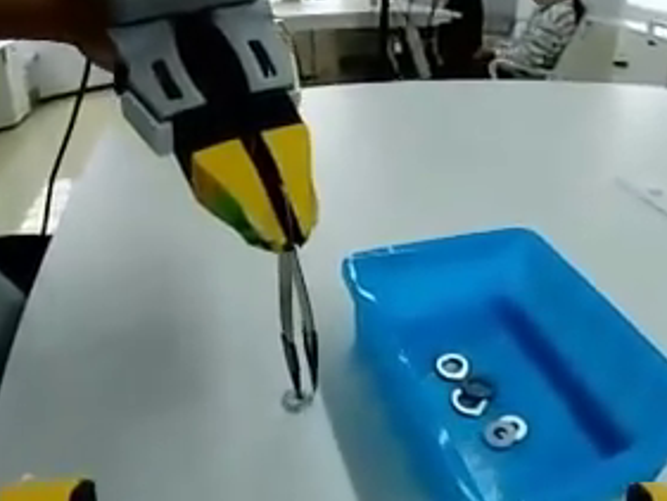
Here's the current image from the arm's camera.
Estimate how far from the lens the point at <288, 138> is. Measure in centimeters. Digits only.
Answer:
20.0
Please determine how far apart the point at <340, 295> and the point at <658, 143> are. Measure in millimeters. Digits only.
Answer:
574
